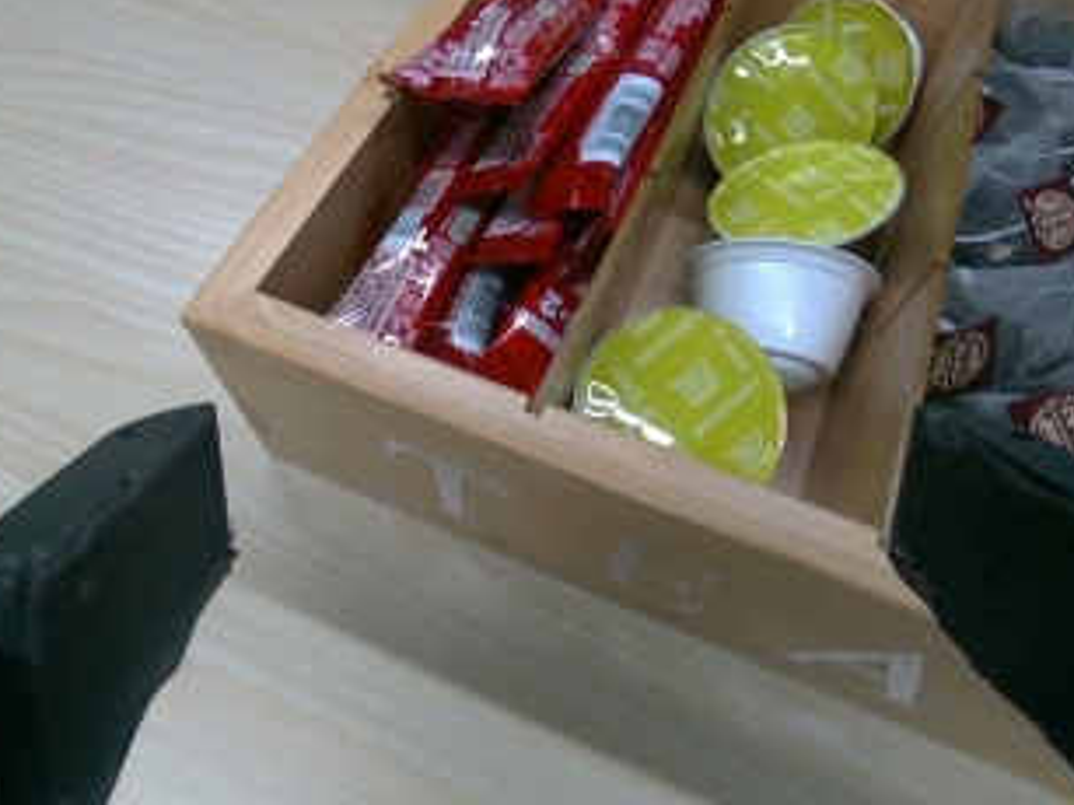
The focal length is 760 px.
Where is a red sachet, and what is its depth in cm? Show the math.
Pixel: (578, 183)
Edges: (618, 77), (671, 112)
Size in the image = √((671 − 618)² + (112 − 77)²) = 64 px
True size ≈ 1.7 cm
Distance from the camera = focal length × true size ÷ size in the image = 760 × 1.7 ÷ 64 = 20.2 cm
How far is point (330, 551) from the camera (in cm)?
21.5
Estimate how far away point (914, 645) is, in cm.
14.7
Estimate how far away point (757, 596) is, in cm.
16.0
